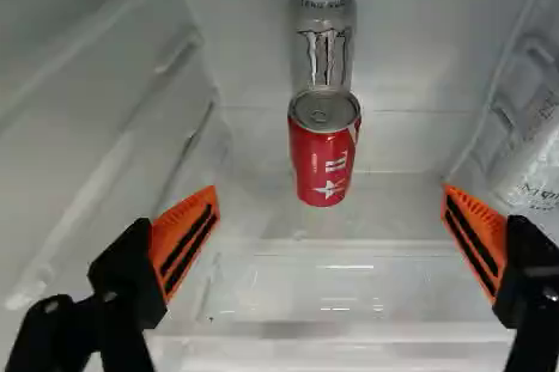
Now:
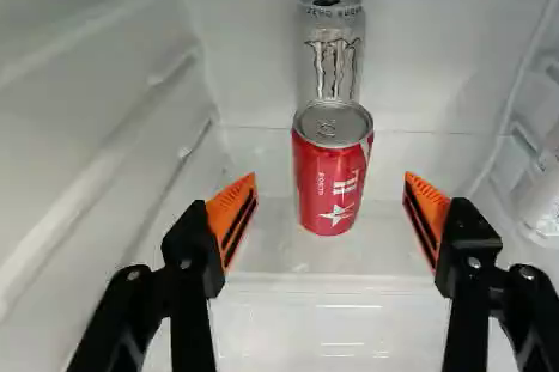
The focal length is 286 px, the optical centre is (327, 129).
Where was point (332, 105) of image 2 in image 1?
[323, 93]
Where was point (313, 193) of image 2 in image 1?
[307, 171]
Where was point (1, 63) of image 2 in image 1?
[33, 68]
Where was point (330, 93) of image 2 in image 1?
[323, 79]
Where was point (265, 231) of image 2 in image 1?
[266, 203]
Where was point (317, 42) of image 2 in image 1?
[310, 32]
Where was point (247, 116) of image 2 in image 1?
[246, 98]
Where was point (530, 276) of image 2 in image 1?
on the gripper
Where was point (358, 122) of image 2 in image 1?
[347, 108]
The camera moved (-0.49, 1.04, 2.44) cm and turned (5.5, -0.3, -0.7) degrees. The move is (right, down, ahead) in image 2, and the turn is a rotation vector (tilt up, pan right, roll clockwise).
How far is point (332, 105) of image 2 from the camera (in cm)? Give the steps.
Same point in image 1: (323, 93)
Lens distortion: small
With the camera's turn undone = (323, 93) rotated by (-5.5, 0.3, 0.7) degrees = (325, 121)
Parallax in y = 121 - 105 = 16 px
Pixels from centre = 121 - 129 = -8 px
Depth = (focal length * move down - pixels from centre * move ahead) / parallax = (286 * 1.04 - (-8) * 2.44) / 16 = (297.44 - (-19.52)) / 16 = 316.96 / 16 = 19.8 cm
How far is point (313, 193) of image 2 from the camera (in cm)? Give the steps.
Same point in image 1: (307, 171)
Lens distortion: small
With the camera's turn undone = (307, 171) rotated by (-5.5, 0.3, 0.7) degrees = (307, 199)
Parallax in x = 307 - 313 = -6 px, too small to triangulate
Estimated depth: about 19.8 cm
